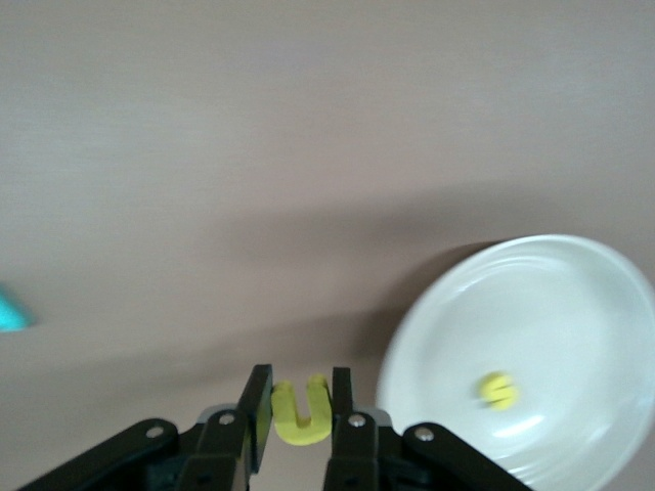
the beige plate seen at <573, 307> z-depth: 10.6 inches
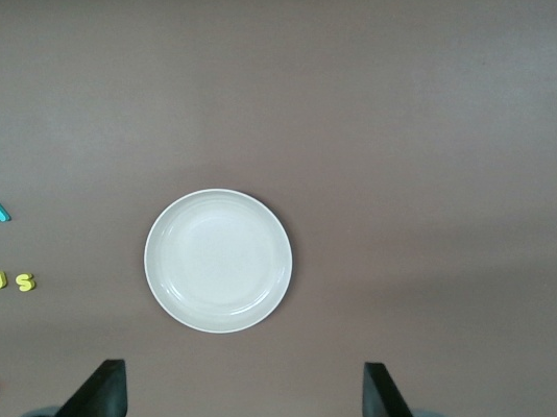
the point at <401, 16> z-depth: 20.6 inches
